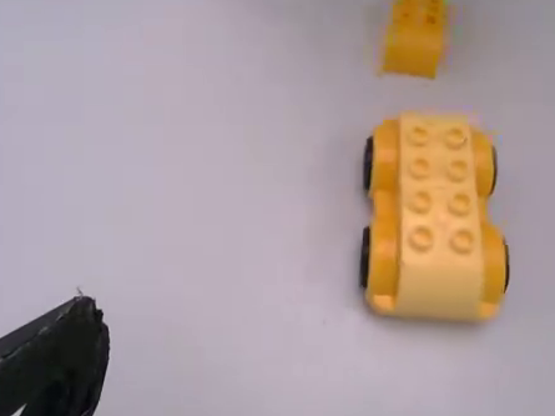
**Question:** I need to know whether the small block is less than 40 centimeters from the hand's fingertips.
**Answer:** yes

